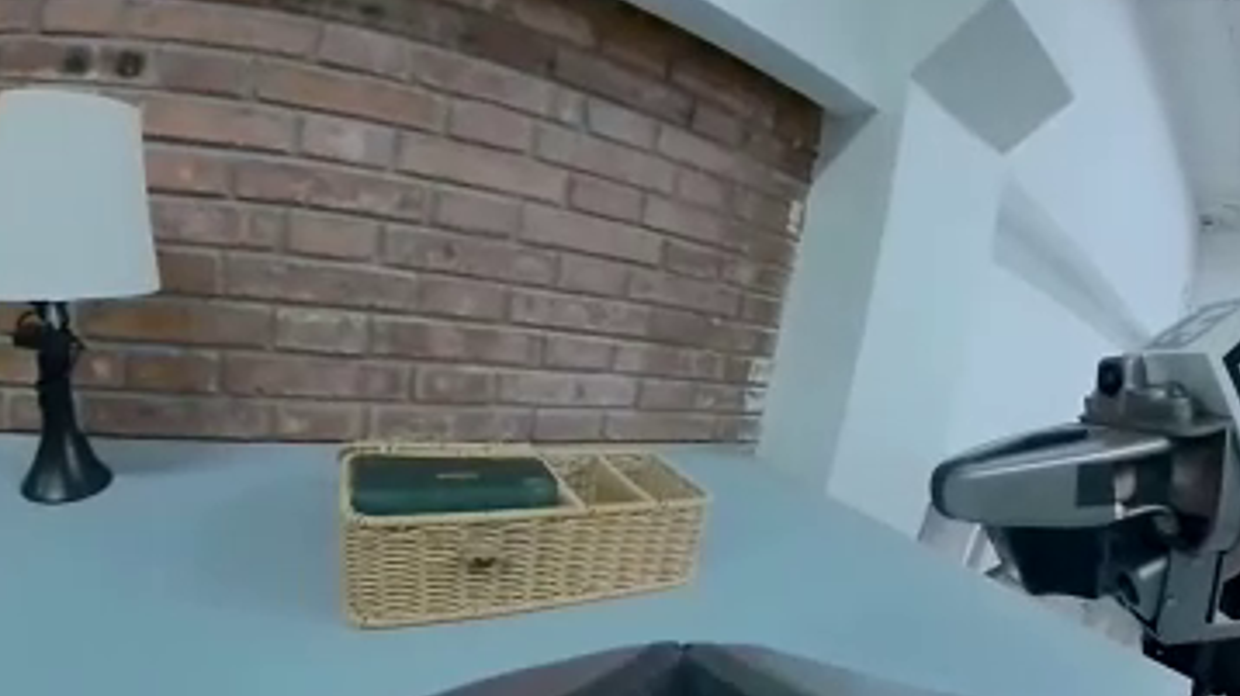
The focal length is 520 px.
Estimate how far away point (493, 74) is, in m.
0.604
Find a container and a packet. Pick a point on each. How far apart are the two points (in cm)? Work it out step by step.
Container: at (517, 566), depth ≈ 37.6 cm
Packet: at (462, 486), depth ≈ 38.4 cm
Offset across the image ≈ 7.5 cm
Depth offset = 38.4 - 37.6 = 0.8 cm
Straight-line distance = √(offset across the image² + depth offset²) = √(7.5² + 0.8²) = 7.5 cm
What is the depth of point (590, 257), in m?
0.756
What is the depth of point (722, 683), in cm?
9.4
